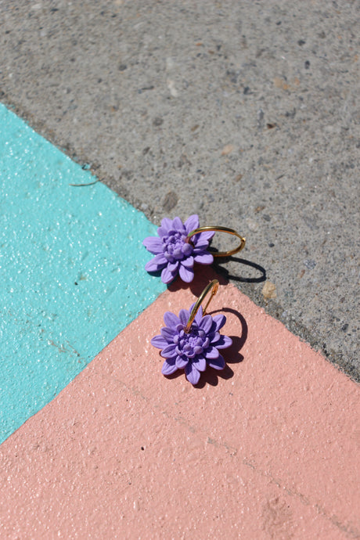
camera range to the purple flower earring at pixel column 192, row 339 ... 0.27 m
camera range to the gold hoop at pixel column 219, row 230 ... 0.27 m
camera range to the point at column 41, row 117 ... 0.34 m
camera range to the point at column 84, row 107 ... 0.34 m
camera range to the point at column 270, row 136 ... 0.33 m
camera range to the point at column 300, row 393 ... 0.27 m
